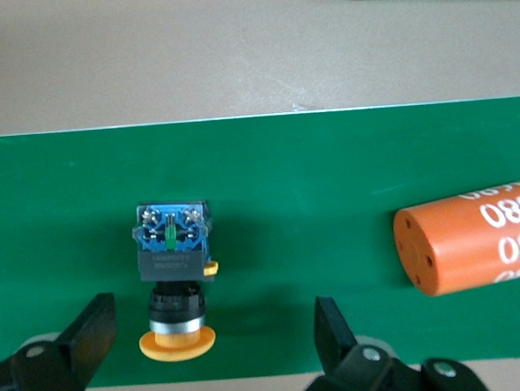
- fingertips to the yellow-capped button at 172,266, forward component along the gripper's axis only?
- approx. 0.5 centimeters
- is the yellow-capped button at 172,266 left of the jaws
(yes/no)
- yes
